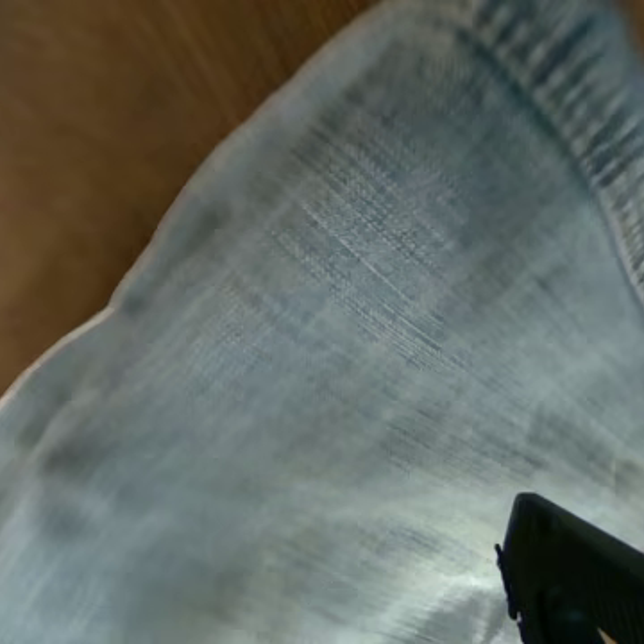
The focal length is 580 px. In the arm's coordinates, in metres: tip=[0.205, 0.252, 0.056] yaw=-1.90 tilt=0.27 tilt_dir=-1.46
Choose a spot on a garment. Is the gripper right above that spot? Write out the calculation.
Garment: at (412, 333)
Going straight down, the gripper lands at: (180, 361)
Error right in the image ≈ 0.070 m
Error up in the image ≈ 0.002 m
Image right, in the arm's axes = (cos(yaw), sin(yaw)) = (cos(-1.90), sin(-1.90)) = (-0.323, -0.946)
Image up, in the arm's axes = (-sin(yaw), cos(yaw)) = (0.946, -0.323)
Move = error right × image right + error up × image up = 0.070 × (-0.323, -0.946) + 0.002 × (0.946, -0.323) = (-0.021, -0.067) m
Target = tip + move = (0.205, 0.252) + (-0.021, -0.067) = (0.184, 0.185) m
Distance to move = √((-0.021)² + (-0.067)²) = 0.070 m
Lined up (within 0.02 m)? 0.070 ≥ 0.02, so no
